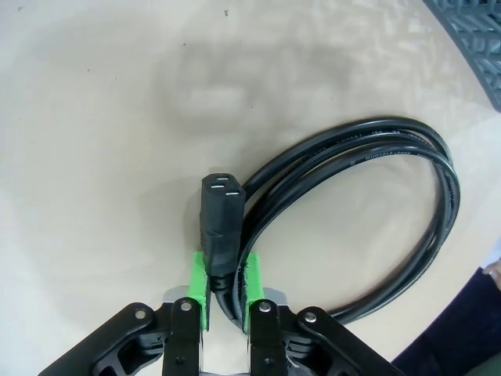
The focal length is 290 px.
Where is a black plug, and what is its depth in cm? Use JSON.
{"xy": [223, 195], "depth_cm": 11.0}
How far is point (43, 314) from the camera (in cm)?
15.3
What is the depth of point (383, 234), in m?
0.164
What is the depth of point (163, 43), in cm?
11.0
